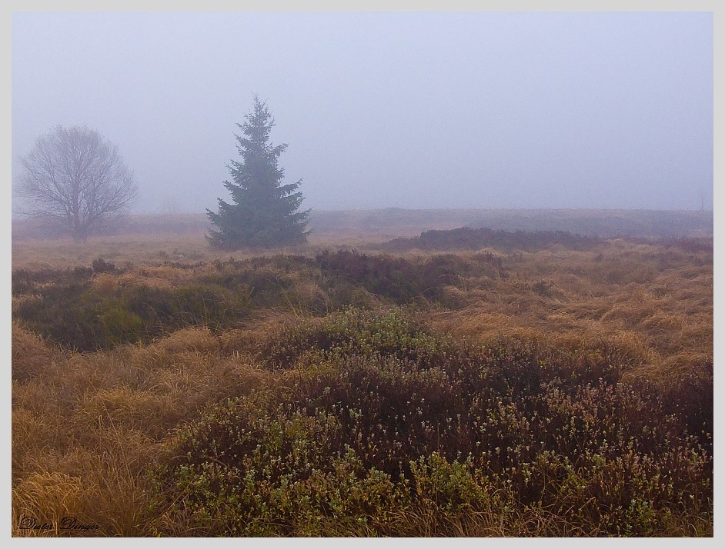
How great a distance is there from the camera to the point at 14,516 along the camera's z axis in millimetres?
2566

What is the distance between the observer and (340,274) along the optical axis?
8.51 m

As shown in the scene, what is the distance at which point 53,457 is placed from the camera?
2947mm

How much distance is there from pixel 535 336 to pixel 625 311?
229 cm

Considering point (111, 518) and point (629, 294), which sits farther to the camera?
point (629, 294)

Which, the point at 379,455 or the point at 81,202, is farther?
the point at 81,202

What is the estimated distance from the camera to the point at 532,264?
441 inches

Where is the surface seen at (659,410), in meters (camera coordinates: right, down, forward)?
(2.17, 0.99, 3.02)

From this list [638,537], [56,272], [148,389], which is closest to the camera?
[638,537]

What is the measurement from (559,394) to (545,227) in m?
21.7

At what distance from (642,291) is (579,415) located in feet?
19.5

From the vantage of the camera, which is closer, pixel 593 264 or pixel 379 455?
pixel 379 455

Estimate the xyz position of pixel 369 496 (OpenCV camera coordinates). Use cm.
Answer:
(4, 126, 234)

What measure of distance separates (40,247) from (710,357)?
77.2ft

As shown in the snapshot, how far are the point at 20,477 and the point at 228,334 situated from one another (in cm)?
272

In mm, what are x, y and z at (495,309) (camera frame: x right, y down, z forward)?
(2138, 564, 6672)

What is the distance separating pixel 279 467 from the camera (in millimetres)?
2604

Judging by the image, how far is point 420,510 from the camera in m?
2.31

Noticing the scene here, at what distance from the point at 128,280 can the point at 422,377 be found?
685cm

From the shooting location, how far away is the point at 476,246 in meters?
15.9

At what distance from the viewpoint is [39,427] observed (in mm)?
3379

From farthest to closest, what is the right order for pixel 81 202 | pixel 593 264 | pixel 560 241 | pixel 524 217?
pixel 524 217, pixel 81 202, pixel 560 241, pixel 593 264

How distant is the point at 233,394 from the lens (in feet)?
12.7
